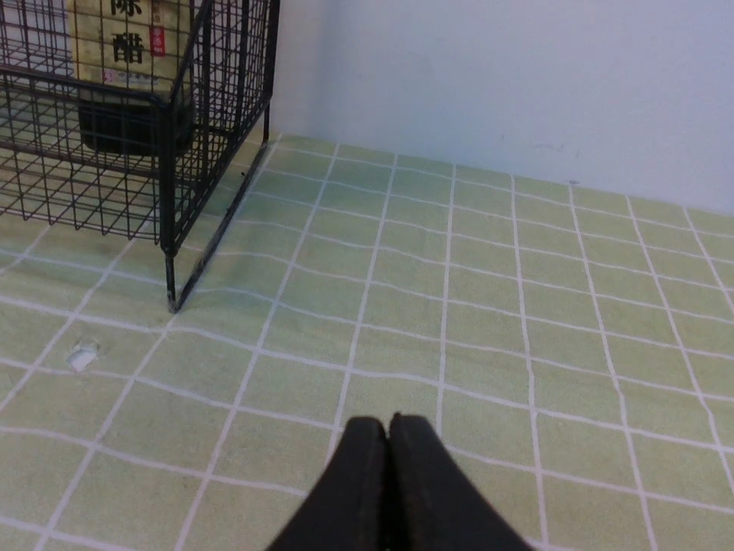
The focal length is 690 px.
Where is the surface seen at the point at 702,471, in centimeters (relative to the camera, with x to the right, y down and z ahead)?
(16.9, 9.9, 35.0)

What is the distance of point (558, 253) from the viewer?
0.504 m

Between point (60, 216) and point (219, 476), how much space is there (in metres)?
0.227

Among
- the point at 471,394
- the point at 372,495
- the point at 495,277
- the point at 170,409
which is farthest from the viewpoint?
the point at 495,277

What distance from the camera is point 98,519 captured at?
27.5 centimetres

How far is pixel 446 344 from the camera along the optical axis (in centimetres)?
39.9

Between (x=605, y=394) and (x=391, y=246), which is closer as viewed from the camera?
(x=605, y=394)

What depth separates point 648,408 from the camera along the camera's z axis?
0.383 m

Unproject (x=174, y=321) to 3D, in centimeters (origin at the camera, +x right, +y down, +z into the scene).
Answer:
(-10.5, 2.5, 37.9)

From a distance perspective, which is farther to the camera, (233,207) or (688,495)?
(233,207)

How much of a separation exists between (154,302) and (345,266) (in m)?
0.123

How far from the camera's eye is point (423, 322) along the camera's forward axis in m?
0.412

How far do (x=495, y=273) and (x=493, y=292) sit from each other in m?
0.024

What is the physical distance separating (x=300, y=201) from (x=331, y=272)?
0.292 ft

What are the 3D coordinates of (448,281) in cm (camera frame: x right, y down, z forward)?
(5.3, 0.4, 45.2)

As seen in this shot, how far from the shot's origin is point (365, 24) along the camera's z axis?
21.01 inches

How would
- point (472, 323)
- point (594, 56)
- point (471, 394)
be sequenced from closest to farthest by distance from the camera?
1. point (471, 394)
2. point (472, 323)
3. point (594, 56)

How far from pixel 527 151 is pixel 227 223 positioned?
0.874 feet

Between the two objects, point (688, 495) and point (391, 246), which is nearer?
point (688, 495)

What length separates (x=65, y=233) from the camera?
1.410 feet

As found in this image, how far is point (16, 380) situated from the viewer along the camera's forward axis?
32.7 cm

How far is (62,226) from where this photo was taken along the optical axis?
1.430ft

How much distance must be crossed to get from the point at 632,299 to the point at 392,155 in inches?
9.10
